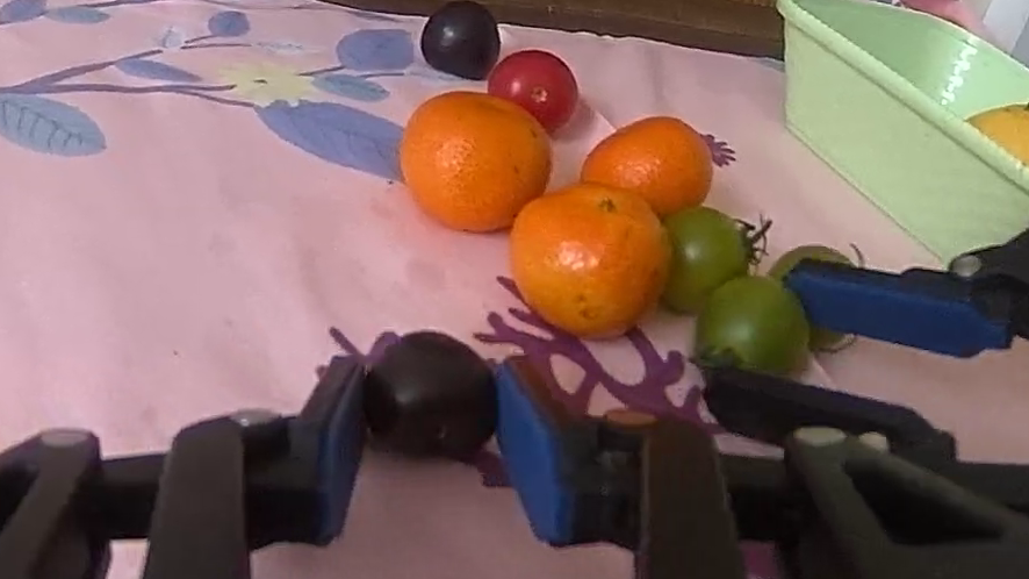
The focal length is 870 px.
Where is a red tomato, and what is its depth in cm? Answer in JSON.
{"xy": [527, 77], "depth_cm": 27.5}
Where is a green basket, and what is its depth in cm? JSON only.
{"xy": [883, 87], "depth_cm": 29.0}
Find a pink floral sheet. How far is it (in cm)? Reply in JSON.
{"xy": [18, 181], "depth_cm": 20.0}
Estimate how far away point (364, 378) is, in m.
0.15
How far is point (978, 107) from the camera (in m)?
0.40
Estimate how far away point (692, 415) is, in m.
0.19
